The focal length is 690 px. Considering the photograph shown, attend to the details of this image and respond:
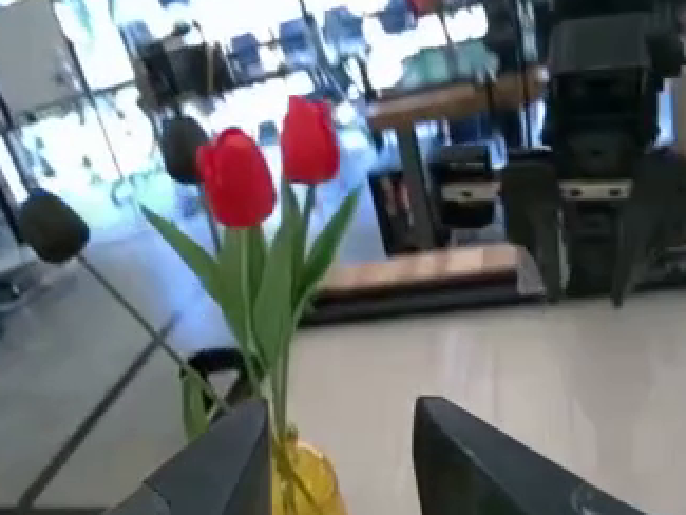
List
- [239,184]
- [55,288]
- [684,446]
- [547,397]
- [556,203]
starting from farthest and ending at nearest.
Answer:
[55,288]
[547,397]
[684,446]
[556,203]
[239,184]

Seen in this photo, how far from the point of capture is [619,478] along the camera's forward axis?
52.0 cm

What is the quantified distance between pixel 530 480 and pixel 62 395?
2.945 m

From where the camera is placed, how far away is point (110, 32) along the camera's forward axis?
4.251 metres

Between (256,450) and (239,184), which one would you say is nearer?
(256,450)

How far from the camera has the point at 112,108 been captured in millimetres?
4297

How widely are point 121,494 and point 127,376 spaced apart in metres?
0.810

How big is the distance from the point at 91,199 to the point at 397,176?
8.484ft

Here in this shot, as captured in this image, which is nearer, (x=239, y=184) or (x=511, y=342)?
(x=239, y=184)

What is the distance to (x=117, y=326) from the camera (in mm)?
3245

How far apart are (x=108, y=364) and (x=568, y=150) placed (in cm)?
280.9

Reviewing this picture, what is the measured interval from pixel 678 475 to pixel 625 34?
0.322 meters

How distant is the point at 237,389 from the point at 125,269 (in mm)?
3472

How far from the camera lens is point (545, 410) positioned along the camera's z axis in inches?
24.13

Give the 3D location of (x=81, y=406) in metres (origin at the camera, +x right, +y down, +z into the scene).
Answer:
(-1.035, 0.586, 2.575)

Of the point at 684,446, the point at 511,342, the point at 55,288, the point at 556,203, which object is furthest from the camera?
the point at 55,288

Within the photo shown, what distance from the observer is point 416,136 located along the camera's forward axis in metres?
2.079

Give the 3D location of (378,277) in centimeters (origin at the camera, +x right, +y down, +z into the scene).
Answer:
(4.5, 2.9, 92.7)

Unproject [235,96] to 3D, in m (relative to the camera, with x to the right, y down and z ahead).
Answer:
(-0.660, -0.964, 4.158)

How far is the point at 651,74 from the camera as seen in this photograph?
358mm

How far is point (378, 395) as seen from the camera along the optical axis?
0.692 meters

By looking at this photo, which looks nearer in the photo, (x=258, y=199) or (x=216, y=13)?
(x=258, y=199)

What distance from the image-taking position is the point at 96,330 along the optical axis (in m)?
3.256
